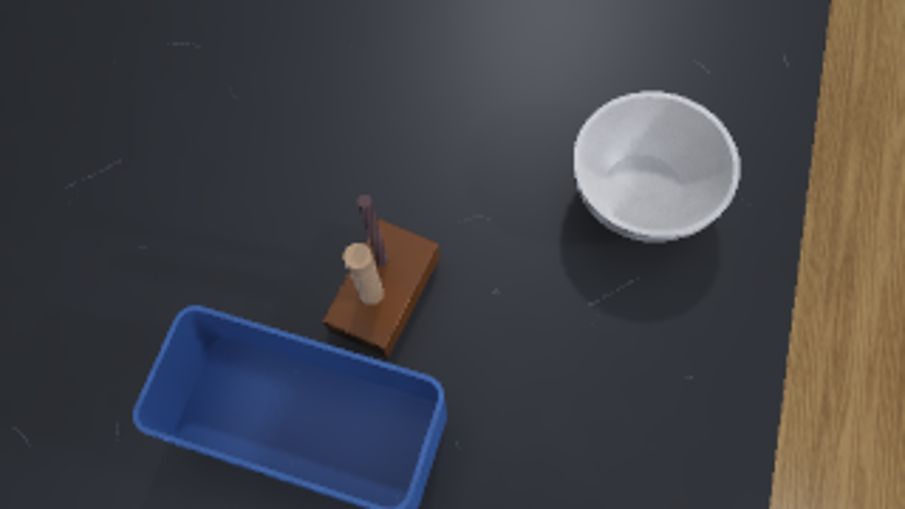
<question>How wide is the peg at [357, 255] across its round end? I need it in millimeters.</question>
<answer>12 millimetres.</answer>
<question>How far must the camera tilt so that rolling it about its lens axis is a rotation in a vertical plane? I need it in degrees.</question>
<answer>66 degrees.</answer>
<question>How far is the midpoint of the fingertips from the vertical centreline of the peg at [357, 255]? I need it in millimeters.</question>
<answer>134 millimetres.</answer>
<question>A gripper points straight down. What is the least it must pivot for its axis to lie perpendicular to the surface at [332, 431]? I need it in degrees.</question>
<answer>0 degrees.</answer>
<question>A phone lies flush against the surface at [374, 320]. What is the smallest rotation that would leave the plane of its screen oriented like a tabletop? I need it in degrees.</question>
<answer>1 degree.</answer>
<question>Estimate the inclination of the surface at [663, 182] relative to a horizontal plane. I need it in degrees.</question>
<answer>1 degree.</answer>
